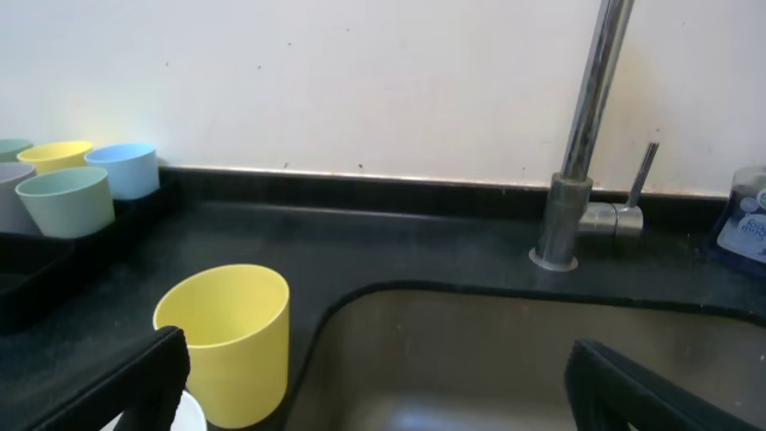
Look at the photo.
Q: What distance lies between the tap at (585, 143) and the tips of the gripper? (Unit: meters) Digits only.
A: 0.318
